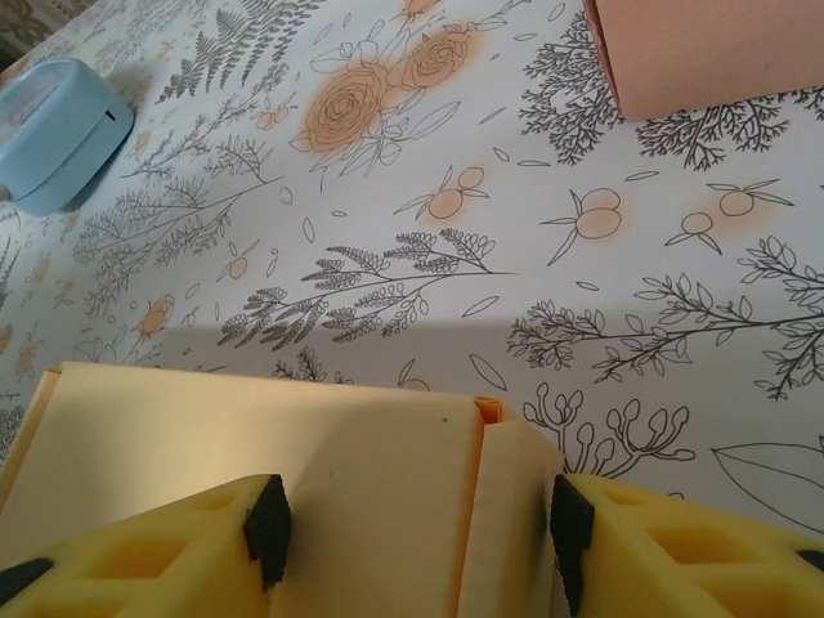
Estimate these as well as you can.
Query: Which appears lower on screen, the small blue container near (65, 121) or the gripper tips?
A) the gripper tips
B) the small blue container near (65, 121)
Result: A
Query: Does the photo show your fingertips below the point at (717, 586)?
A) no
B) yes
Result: A
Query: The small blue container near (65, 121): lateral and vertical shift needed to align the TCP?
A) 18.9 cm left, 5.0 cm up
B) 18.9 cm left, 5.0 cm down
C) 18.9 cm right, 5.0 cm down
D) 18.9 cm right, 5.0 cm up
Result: A
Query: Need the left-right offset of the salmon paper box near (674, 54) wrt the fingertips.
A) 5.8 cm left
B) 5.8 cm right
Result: B
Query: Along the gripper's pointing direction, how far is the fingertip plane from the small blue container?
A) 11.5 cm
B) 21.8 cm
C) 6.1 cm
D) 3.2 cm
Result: B
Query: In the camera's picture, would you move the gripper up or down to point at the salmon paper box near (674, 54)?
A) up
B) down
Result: A
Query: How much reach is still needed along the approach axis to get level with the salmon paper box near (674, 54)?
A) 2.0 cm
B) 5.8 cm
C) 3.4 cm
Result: B
